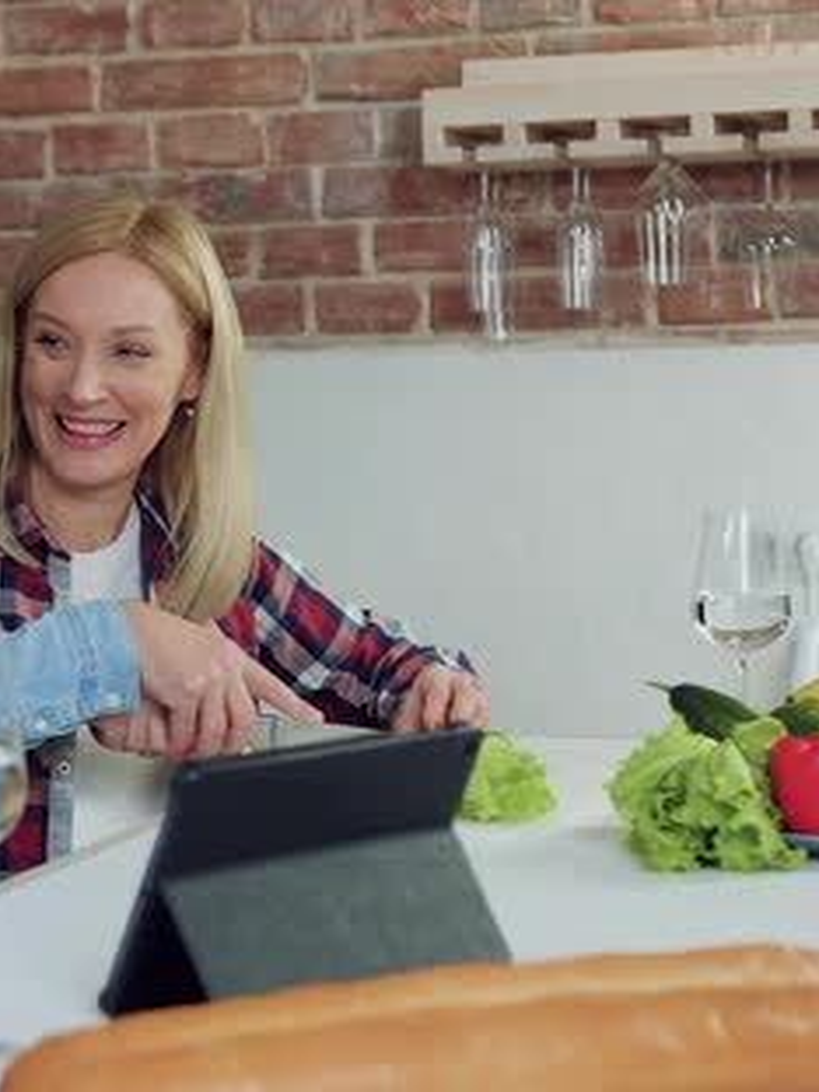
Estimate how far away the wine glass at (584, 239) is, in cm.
383.2
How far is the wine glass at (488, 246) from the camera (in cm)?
387.3
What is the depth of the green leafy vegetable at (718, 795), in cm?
190.7
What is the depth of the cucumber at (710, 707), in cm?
230.1
